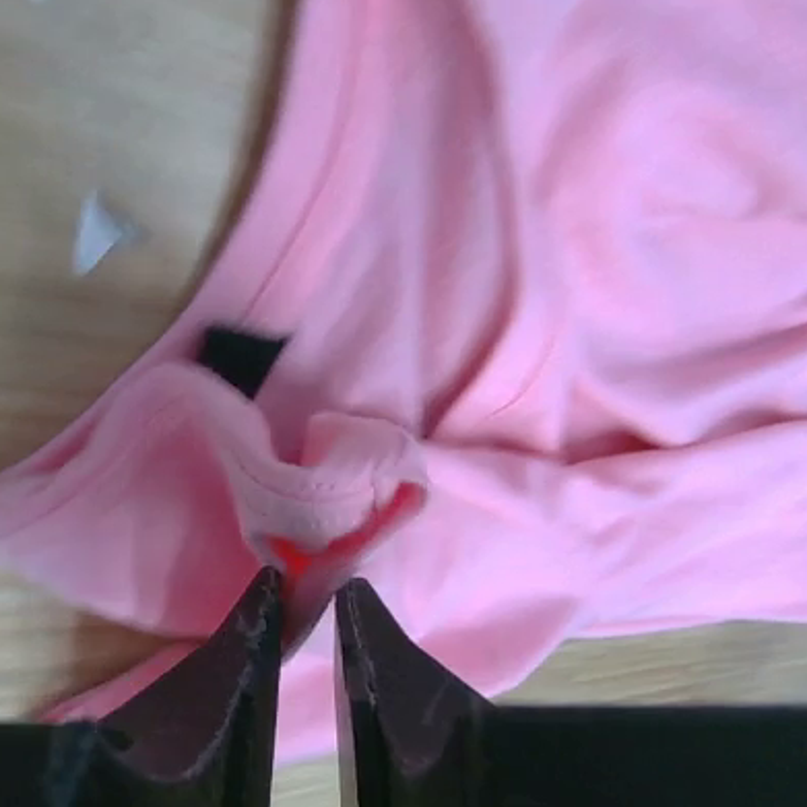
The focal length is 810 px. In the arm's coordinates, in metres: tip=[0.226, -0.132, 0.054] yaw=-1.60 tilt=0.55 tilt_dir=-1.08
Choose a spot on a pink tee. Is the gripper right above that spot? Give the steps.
Pink tee: pixel (614, 265)
Spot straight below the gripper: (263, 524)
Error right in the image ≈ 0.112 m
Error up in the image ≈ 0.027 m
Image right, in the arm's axes = (cos(yaw), sin(yaw)) = (cos(-1.60), sin(-1.60)) = (-0.029, -1.000)
Image up, in the arm's axes = (-sin(yaw), cos(yaw)) = (1.000, -0.029)
Move = error right × image right + error up × image up = 0.112 × (-0.029, -1.000) + 0.027 × (1.000, -0.029) = (0.024, -0.113) m
New position = tip + move = (0.226, -0.132) + (0.024, -0.113) = (0.250, -0.245) m
Distance to move = √(0.024² + (-0.113)²) = 0.116 m
Lined up (within 0.02 m)? 0.116 ≥ 0.02, so no
